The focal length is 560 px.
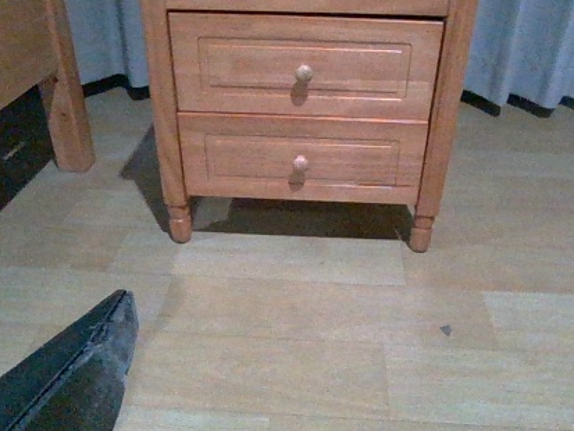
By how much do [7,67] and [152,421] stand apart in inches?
22.08

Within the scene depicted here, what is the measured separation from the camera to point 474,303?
0.84 metres

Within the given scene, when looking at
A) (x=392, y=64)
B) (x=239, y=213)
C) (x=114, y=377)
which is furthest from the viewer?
(x=239, y=213)

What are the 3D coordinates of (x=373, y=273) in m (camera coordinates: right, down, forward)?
(0.141, 0.093, 0.902)

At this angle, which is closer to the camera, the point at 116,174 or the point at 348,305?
the point at 348,305

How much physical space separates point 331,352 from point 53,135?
70.1 centimetres

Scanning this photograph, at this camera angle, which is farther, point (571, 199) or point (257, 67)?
point (571, 199)

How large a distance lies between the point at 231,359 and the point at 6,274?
39.9 centimetres

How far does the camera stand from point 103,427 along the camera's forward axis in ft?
0.30

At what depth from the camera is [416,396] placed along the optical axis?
0.69 metres

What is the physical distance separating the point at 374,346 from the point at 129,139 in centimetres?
79.5

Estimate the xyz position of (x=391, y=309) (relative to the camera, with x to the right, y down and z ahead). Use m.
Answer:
(0.156, 0.140, 0.829)

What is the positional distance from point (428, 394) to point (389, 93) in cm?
40.2

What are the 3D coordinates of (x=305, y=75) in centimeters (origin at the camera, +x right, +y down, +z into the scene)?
(2.5, -19.2, 75.7)

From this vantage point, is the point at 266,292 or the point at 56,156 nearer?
the point at 266,292

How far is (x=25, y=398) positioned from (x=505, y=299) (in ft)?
2.82

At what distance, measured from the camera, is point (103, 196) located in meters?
1.09

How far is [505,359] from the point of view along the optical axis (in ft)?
2.44

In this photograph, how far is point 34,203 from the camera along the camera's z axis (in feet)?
3.47

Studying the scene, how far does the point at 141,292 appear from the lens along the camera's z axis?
86.0 centimetres

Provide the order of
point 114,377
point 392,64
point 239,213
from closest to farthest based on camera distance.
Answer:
1. point 114,377
2. point 392,64
3. point 239,213

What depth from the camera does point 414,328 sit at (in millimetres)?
794

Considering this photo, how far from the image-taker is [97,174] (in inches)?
45.68
